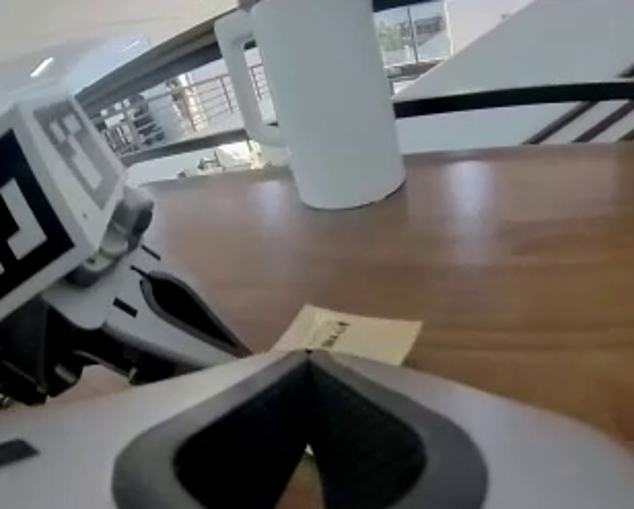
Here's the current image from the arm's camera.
closer one? pixel (369,163) / pixel (138,1)
Options: pixel (138,1) | pixel (369,163)

pixel (369,163)

What distance separates pixel (132,213) from the camera?
Options: 14.9 centimetres | 31.1 centimetres | 64.8 centimetres

14.9 centimetres

In this picture, how far from the camera is pixel (507,328)?
Options: 18.2 centimetres | 11.2 centimetres

18.2 centimetres

What's the camera's distance to pixel (420,231)?
Options: 6.8 centimetres | 13.9 centimetres | 28.3 centimetres

28.3 centimetres

What's the camera depth reading for pixel (445,279)?
Options: 22.9 centimetres | 61.6 centimetres | 101.0 centimetres | 37.6 centimetres

22.9 centimetres

what depth is pixel (346,252) at
Options: 48.2 centimetres | 28.8 centimetres

28.8 centimetres

